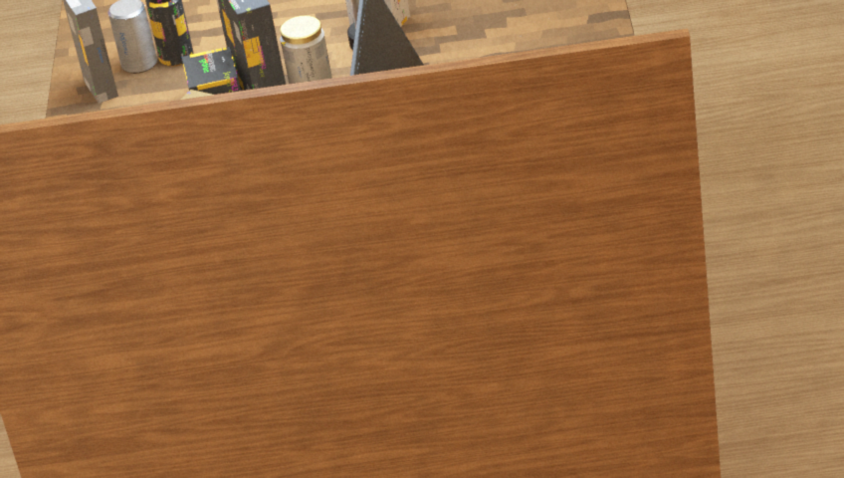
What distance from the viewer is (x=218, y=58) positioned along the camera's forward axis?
395.7cm

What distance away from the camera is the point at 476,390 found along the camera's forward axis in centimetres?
343.7

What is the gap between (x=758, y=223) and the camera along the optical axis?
461.9 centimetres

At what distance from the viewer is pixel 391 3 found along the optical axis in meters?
4.059

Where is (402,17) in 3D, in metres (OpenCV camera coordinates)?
(-0.035, -0.399, 4.106)

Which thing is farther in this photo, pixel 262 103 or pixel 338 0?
pixel 338 0

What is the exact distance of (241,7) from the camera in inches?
151.01

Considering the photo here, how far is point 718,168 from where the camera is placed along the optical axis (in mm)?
4786

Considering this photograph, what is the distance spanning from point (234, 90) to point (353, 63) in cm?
35.3

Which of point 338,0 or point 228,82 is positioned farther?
point 338,0

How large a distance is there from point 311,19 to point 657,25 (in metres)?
1.530

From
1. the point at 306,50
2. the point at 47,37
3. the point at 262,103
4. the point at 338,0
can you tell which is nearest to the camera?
the point at 262,103

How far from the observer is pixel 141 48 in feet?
13.350

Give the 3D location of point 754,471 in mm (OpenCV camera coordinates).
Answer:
(592, 413, 4049)

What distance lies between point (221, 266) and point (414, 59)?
788 mm

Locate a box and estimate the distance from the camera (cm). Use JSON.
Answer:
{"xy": [91, 49], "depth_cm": 397.3}

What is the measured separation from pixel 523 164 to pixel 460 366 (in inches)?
14.74

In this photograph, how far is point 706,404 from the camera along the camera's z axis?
3.479m
